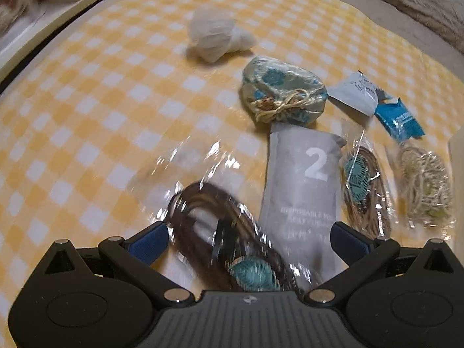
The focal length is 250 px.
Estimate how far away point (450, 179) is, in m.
0.260
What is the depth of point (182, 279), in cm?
15.2
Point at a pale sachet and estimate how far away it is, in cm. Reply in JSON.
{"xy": [353, 94], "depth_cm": 26.9}
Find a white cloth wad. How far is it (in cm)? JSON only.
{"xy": [217, 36], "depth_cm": 23.1}
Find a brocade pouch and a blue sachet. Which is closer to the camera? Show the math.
Brocade pouch: pixel (282, 94), depth ~ 21.2 cm
Blue sachet: pixel (400, 120), depth ~ 27.6 cm
Comparison: 21.2 < 27.6
Answer: brocade pouch
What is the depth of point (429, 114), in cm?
32.1
